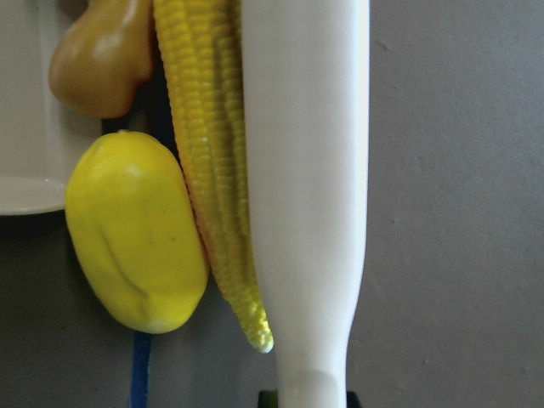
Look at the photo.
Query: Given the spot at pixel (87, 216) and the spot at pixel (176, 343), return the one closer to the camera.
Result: spot at pixel (87, 216)
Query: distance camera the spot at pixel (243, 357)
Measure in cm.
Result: 22.8
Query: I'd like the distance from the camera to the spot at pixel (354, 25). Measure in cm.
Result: 10.4
